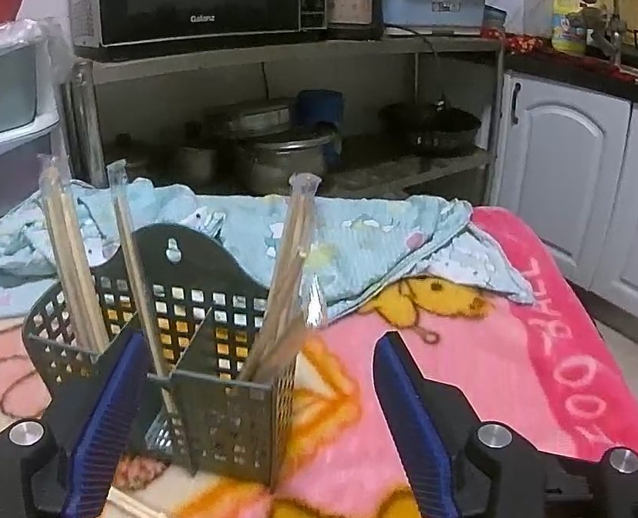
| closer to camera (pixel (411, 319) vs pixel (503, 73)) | pixel (411, 319) |
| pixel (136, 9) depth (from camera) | 675 mm |
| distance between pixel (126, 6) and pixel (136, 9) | 18 mm |
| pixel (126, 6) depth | 663 mm |
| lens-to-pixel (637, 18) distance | 1246 mm |
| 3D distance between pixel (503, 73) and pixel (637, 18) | 654 mm |
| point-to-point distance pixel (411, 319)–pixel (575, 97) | 1049 mm |
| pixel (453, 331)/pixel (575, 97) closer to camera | pixel (453, 331) |
